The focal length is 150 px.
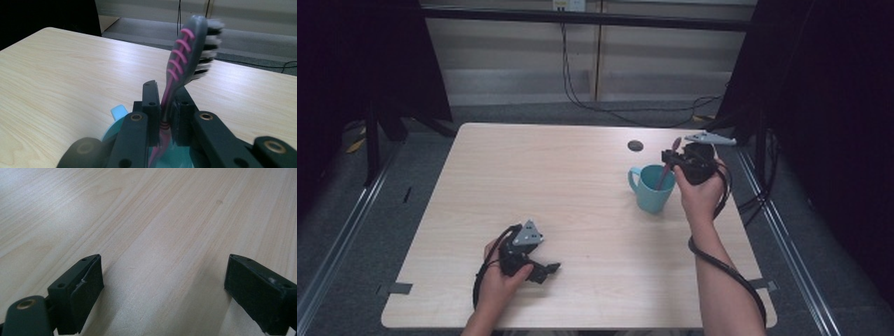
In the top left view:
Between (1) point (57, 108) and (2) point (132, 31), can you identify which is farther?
(2) point (132, 31)

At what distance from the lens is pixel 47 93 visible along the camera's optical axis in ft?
1.09

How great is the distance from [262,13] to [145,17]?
3.116ft

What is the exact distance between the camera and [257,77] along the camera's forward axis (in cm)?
32.3

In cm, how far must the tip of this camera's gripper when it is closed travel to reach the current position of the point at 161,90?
20.4

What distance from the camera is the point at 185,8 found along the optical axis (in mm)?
1285

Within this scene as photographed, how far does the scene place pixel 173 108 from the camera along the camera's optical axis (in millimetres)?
86

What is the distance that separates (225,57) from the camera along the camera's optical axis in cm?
140.9

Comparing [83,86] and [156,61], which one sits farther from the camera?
[156,61]

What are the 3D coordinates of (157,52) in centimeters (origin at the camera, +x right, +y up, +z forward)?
(2.4, 8.3, 40.9)

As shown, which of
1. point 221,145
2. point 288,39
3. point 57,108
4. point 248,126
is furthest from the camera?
point 288,39

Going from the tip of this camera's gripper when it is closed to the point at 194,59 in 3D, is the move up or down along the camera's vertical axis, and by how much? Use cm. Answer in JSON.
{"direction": "up", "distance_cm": 1.8}

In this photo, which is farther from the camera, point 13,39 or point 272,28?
point 272,28

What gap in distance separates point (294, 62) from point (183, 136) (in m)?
1.71

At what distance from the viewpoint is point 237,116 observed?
0.865ft

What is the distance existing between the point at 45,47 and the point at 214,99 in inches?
19.92

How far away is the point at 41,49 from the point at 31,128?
11.53 inches

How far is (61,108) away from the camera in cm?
30.0

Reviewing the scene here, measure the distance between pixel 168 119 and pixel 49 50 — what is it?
19.33 inches

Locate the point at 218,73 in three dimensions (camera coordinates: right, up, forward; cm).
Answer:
(15.8, 2.4, 34.0)

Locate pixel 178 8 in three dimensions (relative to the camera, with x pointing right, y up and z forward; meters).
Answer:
(0.255, 0.645, 1.290)

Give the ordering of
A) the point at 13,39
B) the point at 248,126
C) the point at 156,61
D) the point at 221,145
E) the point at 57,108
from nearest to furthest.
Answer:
the point at 221,145
the point at 248,126
the point at 57,108
the point at 156,61
the point at 13,39

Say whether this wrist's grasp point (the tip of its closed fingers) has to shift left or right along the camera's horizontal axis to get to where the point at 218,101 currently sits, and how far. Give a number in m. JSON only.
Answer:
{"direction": "right", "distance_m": 0.123}

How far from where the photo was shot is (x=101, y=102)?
30.5 centimetres

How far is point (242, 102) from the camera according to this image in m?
0.28

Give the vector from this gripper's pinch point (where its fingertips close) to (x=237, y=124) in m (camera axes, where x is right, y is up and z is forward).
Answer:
(0.140, -0.061, 0.141)

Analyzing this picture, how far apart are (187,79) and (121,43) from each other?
16.03 inches
